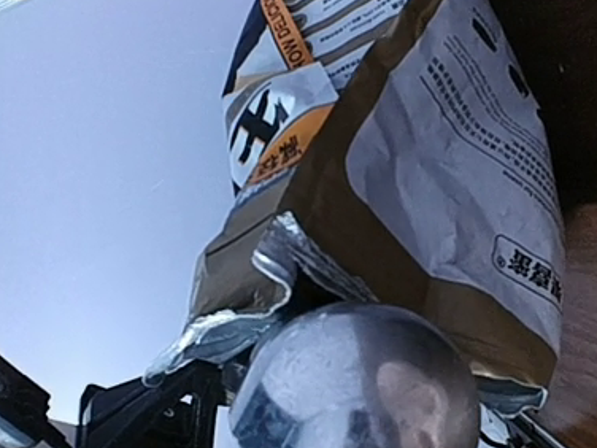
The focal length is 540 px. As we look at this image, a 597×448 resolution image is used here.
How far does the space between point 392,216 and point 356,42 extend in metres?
0.117

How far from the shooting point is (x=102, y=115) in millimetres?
678

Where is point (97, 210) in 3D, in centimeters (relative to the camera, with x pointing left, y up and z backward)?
(26.5, 1.8, -67.9)

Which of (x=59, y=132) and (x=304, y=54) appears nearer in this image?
(x=304, y=54)

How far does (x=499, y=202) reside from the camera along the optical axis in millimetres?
200

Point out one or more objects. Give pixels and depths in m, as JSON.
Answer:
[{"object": "bag", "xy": [415, 167], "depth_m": 0.185}]

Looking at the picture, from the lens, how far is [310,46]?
0.273 m

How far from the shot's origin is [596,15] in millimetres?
195

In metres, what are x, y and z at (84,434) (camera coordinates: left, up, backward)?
(0.110, -0.106, -0.247)

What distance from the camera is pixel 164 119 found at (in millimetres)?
676

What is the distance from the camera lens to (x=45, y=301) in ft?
2.244

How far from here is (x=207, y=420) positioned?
9.94 inches

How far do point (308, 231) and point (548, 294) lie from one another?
106 mm

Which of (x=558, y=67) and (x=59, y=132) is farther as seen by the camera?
(x=59, y=132)

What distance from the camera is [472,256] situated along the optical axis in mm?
186

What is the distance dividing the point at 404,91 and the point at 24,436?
0.750 ft

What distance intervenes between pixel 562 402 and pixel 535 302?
257 millimetres
